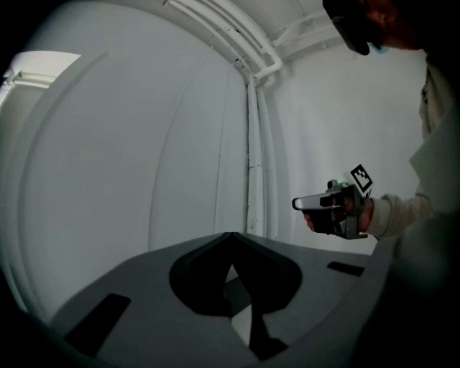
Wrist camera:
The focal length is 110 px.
Prompt: How far away does the smooth white wall at 144,145 sit from the point where this was shot?
Response: about 0.292 m

Prompt: What's the distance between pixel 130,175 and the smooth white wall at 144,145?
Response: about 0.111 m

Prompt: nearer the camera? pixel 200,215 or pixel 288,180
Response: pixel 200,215

Prompt: Could you work out the distance between pixel 200,215 and pixel 288,180?
Response: about 0.827 m

Prompt: Out of pixel 252,88 and pixel 230,95, which is closer in?
Response: pixel 230,95

Prompt: Say which is more distant from the camera: pixel 130,175 or pixel 235,141.
Response: pixel 235,141

Prompt: Tell me how far into the scene pixel 208,128 sits, measured from the camera.
Response: about 0.509 m

Prompt: Kindly provide the distance between pixel 235,141 and pixel 252,88.
Response: about 0.763 m

